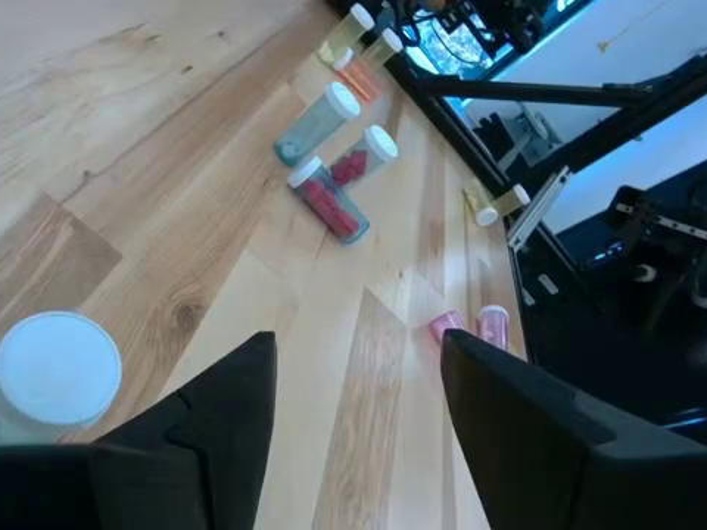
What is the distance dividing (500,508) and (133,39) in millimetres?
305

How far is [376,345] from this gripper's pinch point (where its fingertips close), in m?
0.204

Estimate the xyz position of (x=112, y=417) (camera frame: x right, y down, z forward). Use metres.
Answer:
(-0.085, 0.054, 0.161)

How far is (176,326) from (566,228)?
32.92 inches

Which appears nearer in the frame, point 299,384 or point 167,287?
point 167,287

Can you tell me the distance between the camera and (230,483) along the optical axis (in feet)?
0.224

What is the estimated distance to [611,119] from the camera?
681 millimetres

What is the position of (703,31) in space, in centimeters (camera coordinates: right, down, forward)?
(44.7, -29.9, 64.8)

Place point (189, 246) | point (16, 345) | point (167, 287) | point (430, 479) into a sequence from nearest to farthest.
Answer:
1. point (16, 345)
2. point (167, 287)
3. point (189, 246)
4. point (430, 479)

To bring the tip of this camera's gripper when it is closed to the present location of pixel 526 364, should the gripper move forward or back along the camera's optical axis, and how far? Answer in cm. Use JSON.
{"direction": "back", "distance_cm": 2.2}

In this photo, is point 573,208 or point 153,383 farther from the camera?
point 573,208

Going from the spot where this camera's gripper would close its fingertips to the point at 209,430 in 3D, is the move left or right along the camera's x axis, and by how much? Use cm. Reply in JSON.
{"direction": "left", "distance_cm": 2.0}

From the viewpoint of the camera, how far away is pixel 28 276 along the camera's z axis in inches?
6.39

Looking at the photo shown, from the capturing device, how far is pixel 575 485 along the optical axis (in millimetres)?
62

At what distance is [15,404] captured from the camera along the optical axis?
0.087m

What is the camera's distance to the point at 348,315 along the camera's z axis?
304 millimetres

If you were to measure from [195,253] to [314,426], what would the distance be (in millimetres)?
103

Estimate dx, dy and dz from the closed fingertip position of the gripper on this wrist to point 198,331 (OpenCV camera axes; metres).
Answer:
(-0.071, 0.010, 0.098)

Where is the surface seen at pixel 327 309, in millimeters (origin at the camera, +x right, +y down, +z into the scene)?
(-16, 27, 290)

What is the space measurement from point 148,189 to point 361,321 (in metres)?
0.154

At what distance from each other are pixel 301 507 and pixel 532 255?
699 millimetres

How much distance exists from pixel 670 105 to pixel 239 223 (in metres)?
0.625

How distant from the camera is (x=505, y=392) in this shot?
0.079m

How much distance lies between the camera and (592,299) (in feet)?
2.780

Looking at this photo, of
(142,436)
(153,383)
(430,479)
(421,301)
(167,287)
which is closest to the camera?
(142,436)

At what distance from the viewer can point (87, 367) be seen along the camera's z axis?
102 mm

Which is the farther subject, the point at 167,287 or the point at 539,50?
the point at 539,50
